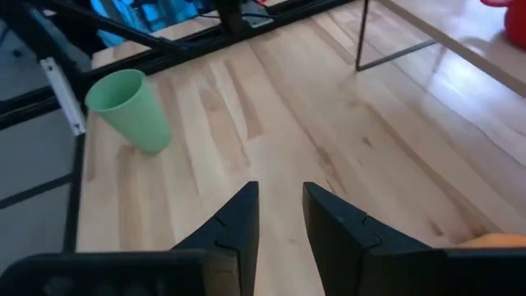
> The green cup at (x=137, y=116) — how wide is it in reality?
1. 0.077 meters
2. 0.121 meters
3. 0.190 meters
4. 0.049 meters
1
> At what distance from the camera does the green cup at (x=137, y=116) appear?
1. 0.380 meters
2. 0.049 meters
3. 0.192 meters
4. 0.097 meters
1
